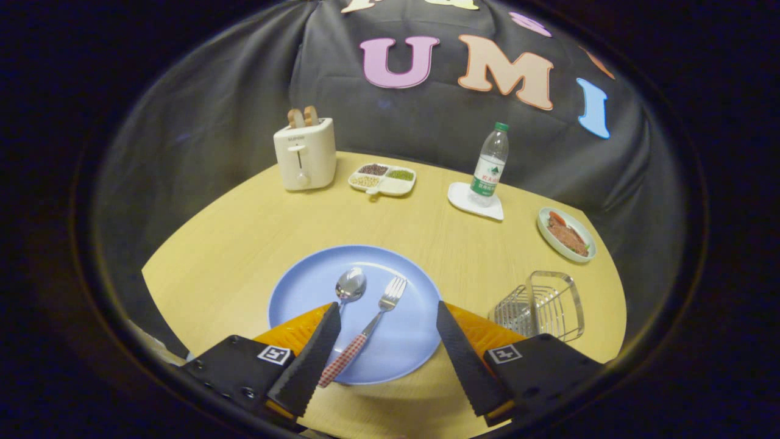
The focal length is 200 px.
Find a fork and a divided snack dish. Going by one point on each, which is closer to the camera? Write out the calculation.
Fork: pixel (390, 294), depth ≈ 24.4 cm
Divided snack dish: pixel (382, 178), depth ≈ 48.5 cm
Depths: 24.4 < 48.5
Closer to the camera: fork
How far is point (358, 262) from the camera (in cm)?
27.9
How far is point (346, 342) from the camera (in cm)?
18.6
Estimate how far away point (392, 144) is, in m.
0.689
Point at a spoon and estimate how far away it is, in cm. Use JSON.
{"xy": [350, 284], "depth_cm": 24.8}
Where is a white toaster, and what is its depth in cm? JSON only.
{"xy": [304, 155], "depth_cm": 37.7}
